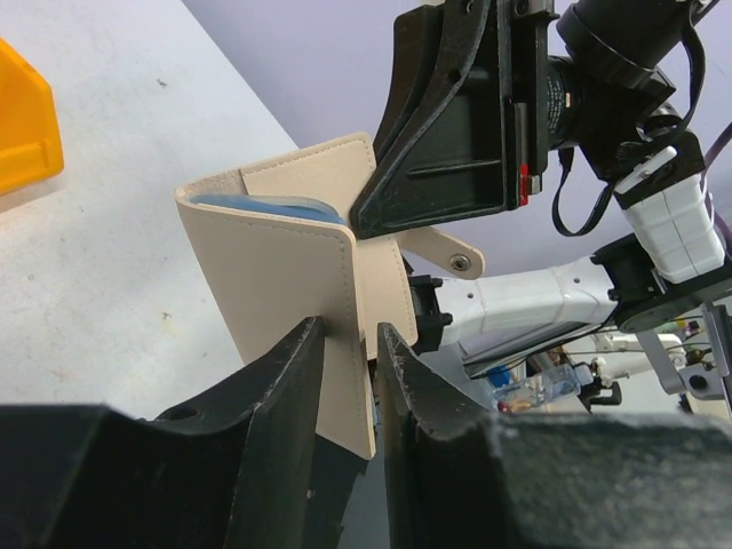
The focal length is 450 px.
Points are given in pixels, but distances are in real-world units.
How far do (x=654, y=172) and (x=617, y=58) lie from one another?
0.299 ft

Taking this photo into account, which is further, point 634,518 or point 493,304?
point 493,304

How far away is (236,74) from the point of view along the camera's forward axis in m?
0.686

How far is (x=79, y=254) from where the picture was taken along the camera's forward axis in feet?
1.203

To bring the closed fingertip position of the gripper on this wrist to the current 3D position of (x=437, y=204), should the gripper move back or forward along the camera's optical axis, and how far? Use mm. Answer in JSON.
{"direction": "forward", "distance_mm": 58}

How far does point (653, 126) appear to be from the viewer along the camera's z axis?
11.01 inches

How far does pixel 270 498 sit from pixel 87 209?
0.397 metres

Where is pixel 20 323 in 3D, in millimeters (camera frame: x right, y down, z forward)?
(-240, 30, 310)

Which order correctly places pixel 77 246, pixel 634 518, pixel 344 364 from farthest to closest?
pixel 77 246, pixel 344 364, pixel 634 518

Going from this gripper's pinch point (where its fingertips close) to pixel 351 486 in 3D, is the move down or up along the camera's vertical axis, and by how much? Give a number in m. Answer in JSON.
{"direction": "down", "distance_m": 0.204}

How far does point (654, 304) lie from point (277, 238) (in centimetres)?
46.9

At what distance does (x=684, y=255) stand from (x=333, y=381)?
0.407m

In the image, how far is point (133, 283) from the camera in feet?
1.288

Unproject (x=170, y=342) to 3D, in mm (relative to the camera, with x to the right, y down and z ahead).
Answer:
(-170, 56, 395)

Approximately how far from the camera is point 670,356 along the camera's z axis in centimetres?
76.4

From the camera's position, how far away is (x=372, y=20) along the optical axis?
0.654m

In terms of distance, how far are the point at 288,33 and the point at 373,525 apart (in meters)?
0.686

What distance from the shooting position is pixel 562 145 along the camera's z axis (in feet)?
0.880

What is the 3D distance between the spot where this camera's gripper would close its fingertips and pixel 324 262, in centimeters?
2.9

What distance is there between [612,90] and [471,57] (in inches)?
5.06

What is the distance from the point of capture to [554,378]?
0.820 m

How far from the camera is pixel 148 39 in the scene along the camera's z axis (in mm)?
562

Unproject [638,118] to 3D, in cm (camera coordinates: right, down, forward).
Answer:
(16.6, -9.7, 26.8)

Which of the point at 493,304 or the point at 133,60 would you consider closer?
the point at 493,304

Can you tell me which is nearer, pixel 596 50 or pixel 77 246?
pixel 596 50

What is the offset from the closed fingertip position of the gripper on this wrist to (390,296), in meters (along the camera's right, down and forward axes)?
(0.017, -0.009, 0.056)

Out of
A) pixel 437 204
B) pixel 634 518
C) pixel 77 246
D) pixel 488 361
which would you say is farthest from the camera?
pixel 488 361
